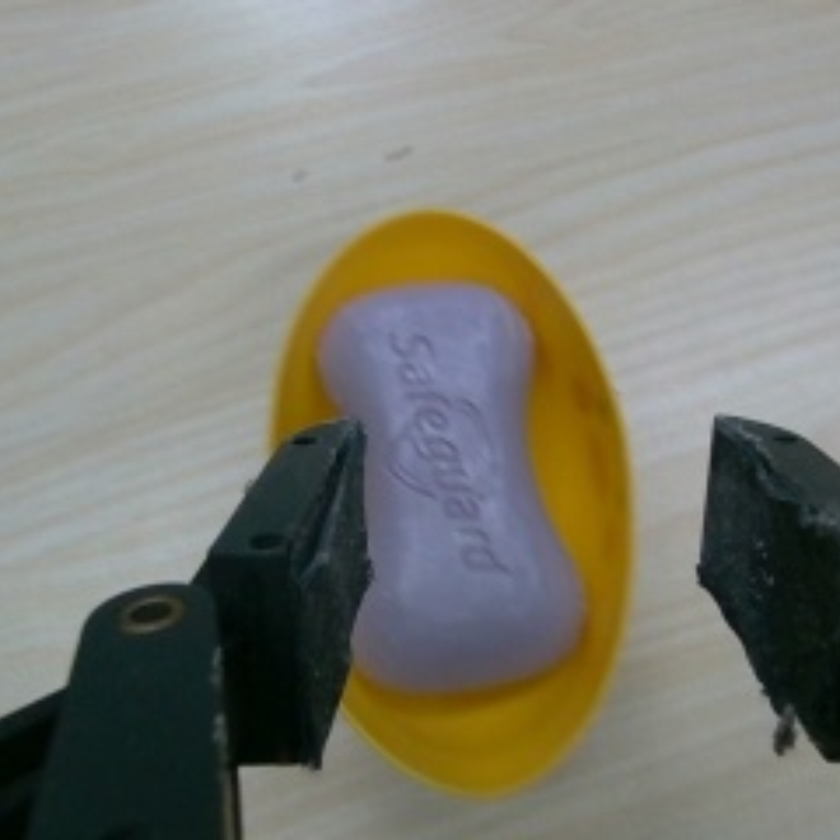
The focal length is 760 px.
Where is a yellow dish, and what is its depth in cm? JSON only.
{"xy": [484, 740], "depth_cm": 15.2}
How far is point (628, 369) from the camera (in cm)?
22.6
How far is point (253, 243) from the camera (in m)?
0.239
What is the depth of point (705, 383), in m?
0.224
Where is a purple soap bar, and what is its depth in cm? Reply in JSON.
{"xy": [474, 603], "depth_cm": 15.1}
